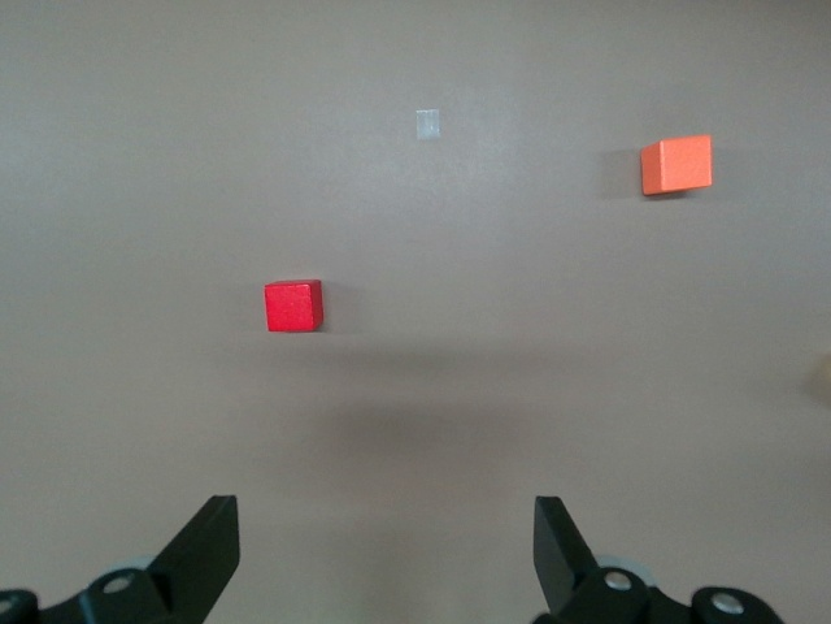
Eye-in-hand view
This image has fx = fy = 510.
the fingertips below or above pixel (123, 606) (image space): above
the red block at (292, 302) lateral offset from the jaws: 12.2 cm to the left
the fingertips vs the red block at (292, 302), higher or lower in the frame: lower
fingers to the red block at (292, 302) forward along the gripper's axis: 36.4 cm
